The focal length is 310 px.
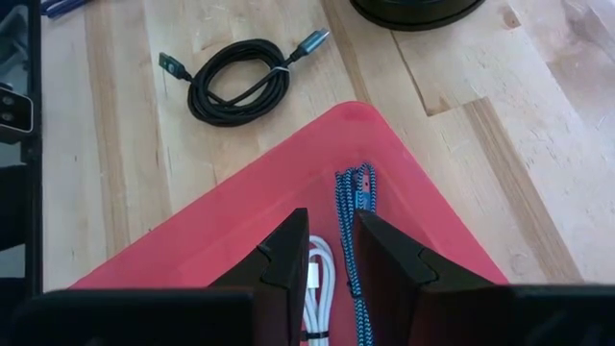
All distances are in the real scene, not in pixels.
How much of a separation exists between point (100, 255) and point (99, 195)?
0.182ft

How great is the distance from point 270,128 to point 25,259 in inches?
10.44

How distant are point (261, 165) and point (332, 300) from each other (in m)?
0.105

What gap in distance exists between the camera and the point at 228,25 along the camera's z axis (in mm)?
303

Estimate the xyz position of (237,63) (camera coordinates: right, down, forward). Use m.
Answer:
(-0.064, -0.098, 0.288)

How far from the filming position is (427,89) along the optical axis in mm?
238

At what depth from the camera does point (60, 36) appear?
364mm

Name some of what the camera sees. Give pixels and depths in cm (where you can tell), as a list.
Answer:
- blue braided cable (346, 213)
- coiled black cable (238, 79)
- pink bin (289, 193): 24.3 cm
- white cable (316, 289)

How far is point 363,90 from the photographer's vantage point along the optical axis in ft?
0.823

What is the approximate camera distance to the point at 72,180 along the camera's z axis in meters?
0.306

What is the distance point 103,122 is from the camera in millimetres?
314

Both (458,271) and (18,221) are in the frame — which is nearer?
(458,271)

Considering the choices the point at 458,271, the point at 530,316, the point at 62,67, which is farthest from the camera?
the point at 62,67

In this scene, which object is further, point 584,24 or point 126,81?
point 126,81

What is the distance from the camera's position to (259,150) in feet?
0.858

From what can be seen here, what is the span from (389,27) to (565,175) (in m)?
0.166

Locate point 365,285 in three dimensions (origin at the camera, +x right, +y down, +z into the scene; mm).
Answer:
(17, 34, 93)

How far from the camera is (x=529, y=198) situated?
0.203m
